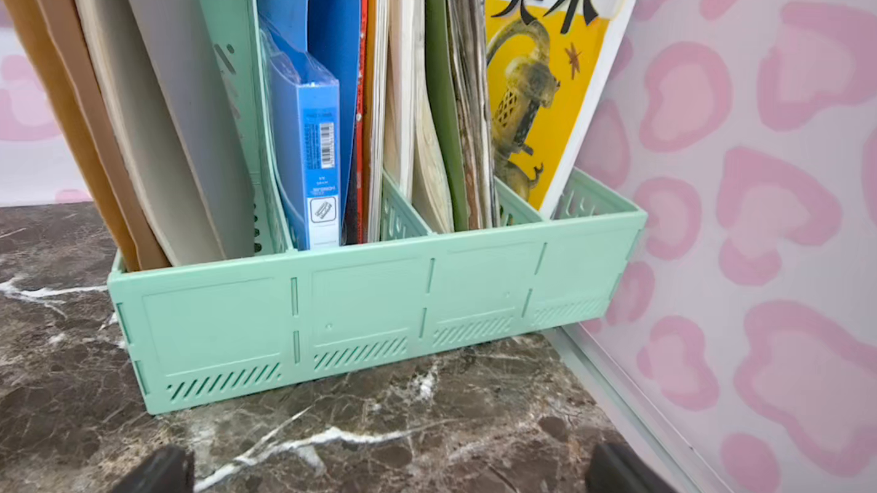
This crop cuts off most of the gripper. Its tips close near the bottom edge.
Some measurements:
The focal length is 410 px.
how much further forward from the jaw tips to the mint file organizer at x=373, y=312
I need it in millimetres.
137
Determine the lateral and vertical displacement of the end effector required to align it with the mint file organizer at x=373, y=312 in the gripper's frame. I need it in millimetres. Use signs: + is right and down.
[-7, 61]
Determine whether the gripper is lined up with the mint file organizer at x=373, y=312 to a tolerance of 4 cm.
no
